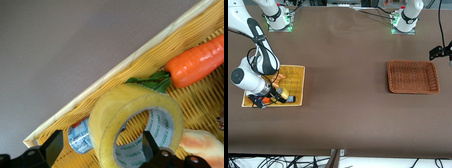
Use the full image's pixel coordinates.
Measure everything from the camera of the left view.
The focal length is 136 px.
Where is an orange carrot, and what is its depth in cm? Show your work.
Position in the image: (195, 66)
Endpoints: (192, 48), (206, 75)
Size in pixels = √((206 - 192)² + (75 - 48)²) = 30 px
True size ≈ 3.7 cm
Distance = focal length · true size / size in pixels = 136 · 3.7 / 30 = 16.8 cm
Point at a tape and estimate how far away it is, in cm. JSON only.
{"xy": [115, 115], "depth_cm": 12.9}
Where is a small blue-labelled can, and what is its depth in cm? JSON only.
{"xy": [78, 138], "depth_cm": 18.9}
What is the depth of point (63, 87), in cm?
24.2
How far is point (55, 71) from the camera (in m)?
0.239
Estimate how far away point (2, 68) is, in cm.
25.9
